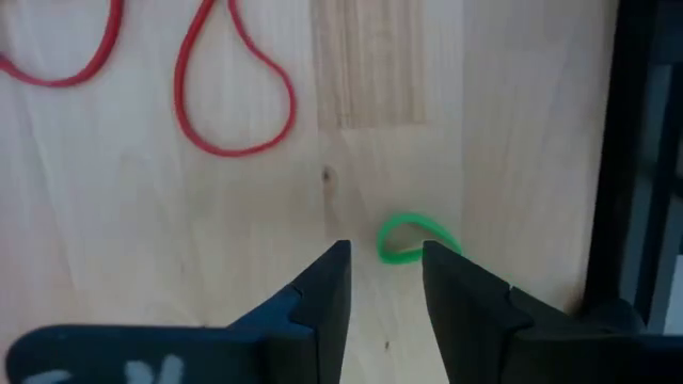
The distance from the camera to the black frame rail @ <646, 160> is 11.3 centimeters.
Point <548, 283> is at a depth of 12.7 centimeters.
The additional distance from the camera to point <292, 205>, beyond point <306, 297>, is 5.1 centimeters.
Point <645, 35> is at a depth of 10.6 centimeters.
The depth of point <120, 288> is 12.7 centimeters.
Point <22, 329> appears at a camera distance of 13.1 centimeters.
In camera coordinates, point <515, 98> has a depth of 11.2 centimeters.
